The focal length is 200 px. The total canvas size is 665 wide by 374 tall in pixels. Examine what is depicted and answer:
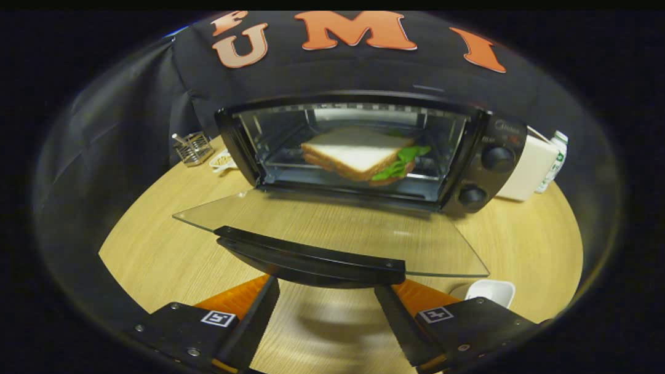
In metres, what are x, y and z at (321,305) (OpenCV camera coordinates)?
(-0.012, 0.155, 0.193)

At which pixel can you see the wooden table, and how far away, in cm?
(160, 248), 29.4 cm

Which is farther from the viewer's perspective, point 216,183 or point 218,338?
point 216,183

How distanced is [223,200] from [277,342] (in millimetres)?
328

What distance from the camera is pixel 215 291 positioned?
0.728ft

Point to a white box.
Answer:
(532, 168)

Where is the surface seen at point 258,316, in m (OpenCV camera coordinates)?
(-0.040, 0.079, 0.081)

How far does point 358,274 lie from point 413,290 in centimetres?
3.8

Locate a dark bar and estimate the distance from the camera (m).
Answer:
[311, 262], 0.108 m

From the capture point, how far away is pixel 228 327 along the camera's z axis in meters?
0.056

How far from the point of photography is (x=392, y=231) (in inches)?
10.86

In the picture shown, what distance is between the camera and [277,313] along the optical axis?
0.186 meters

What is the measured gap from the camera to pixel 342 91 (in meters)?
0.183

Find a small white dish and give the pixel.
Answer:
[491, 291]

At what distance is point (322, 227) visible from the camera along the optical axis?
0.296m

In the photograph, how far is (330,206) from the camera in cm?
33.0

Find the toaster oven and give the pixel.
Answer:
(370, 151)

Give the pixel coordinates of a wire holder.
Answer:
(191, 147)

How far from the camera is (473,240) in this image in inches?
9.44

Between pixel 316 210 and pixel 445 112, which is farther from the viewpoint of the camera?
pixel 316 210

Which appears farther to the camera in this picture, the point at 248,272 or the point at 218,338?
the point at 248,272

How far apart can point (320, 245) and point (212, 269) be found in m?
0.183

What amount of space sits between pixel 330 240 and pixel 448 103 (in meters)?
0.244
